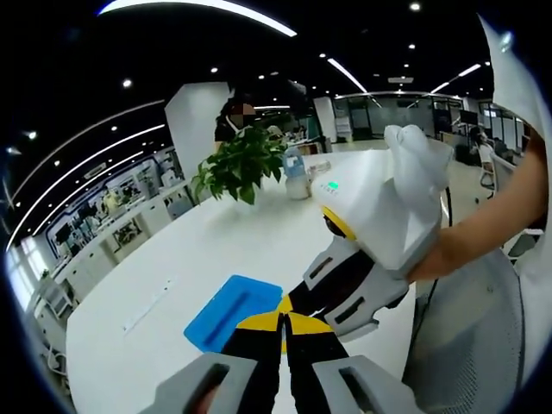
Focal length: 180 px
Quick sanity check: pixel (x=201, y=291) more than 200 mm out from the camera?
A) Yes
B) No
A
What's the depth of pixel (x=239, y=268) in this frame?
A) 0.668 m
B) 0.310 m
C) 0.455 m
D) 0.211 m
C
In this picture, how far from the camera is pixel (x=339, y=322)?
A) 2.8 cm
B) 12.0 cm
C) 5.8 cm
B
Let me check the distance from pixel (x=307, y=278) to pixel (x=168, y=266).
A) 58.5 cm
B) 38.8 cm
A
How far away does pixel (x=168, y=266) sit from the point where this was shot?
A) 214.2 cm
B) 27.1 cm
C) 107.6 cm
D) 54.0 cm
D
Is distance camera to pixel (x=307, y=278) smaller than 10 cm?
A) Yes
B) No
B
